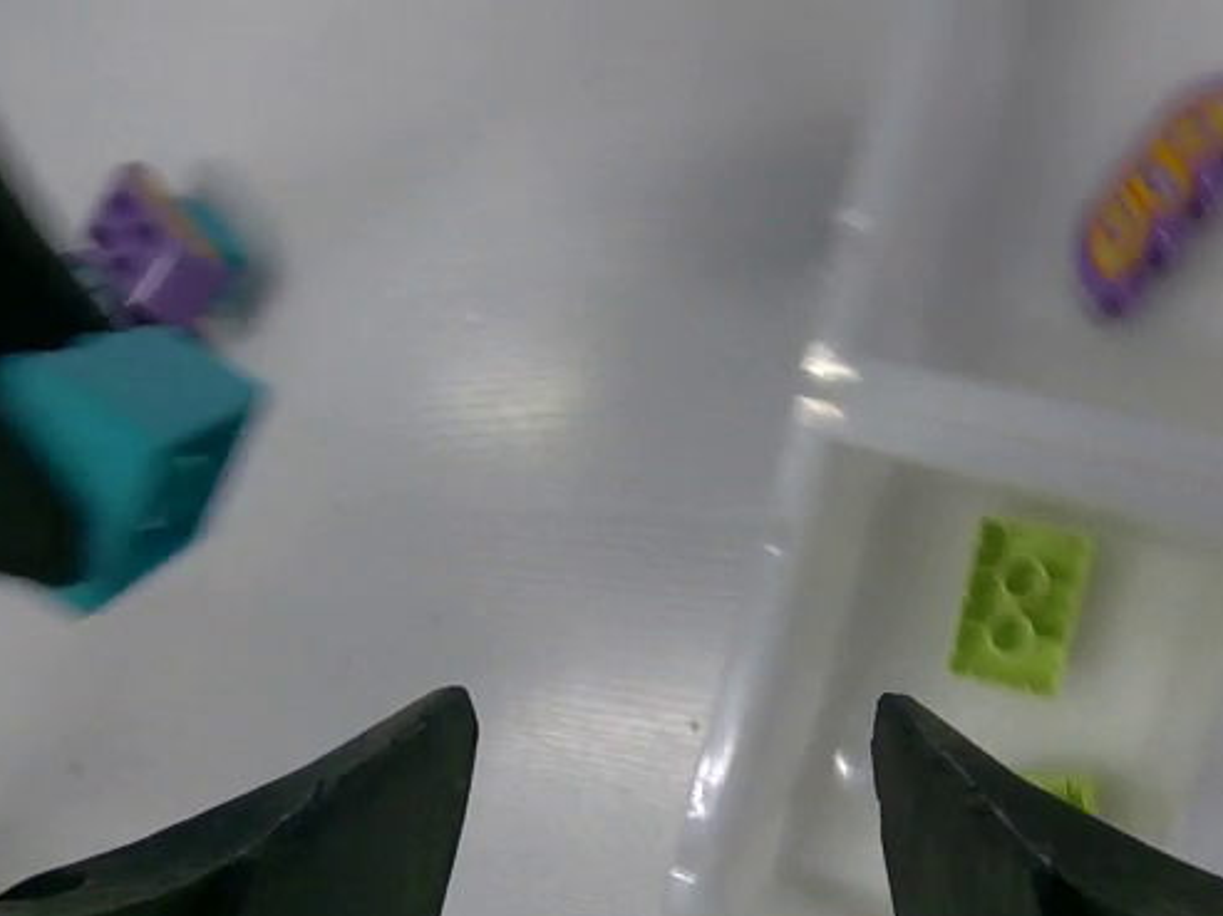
Q1. Which way would a fan aimed from the lime green lego at (1028,569) at the purple lego at (1216,125) push the air, left or right as seen by the camera?
A1. right

Q2. If a vertical line swept across the image from right to left, which would it hit last: the lime green lego at (1028,569) or the purple lego at (1216,125)?
A2. the lime green lego

Q3. If you slide a card upward over the picture from the bottom, which of the lime green lego at (1028,569) or the purple lego at (1216,125) disappears sooner?
A3. the lime green lego

